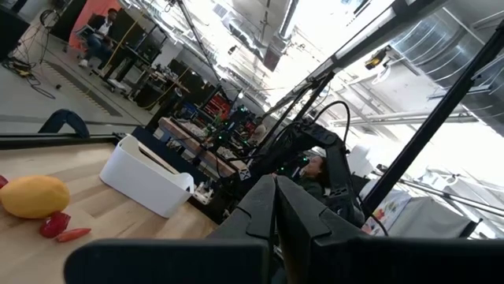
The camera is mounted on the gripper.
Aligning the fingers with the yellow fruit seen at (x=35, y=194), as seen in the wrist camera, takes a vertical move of 11.3 centimeters down.
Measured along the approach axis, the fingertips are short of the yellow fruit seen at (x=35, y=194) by 18.0 centimeters.
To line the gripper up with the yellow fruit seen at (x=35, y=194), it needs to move 28.6 centimeters left.
